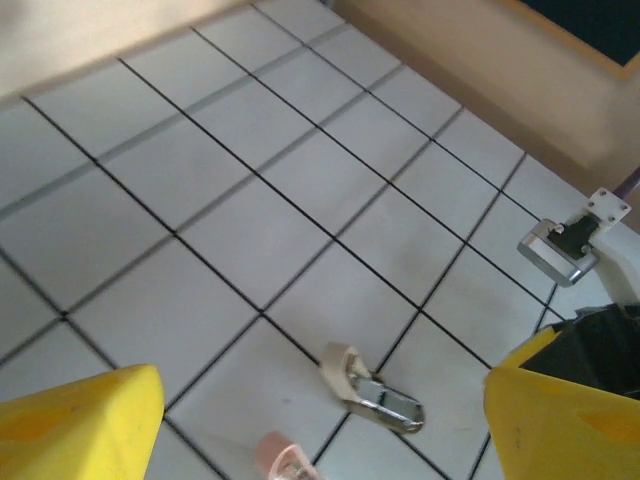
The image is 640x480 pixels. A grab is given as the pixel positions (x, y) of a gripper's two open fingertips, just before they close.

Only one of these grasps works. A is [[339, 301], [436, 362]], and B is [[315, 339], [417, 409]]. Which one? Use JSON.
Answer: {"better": "B", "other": "misses"}

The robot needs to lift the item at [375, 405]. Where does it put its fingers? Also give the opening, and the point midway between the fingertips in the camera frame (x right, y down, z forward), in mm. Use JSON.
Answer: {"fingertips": [[333, 414], [359, 339]], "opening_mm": 55, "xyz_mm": [20, 91, 271]}

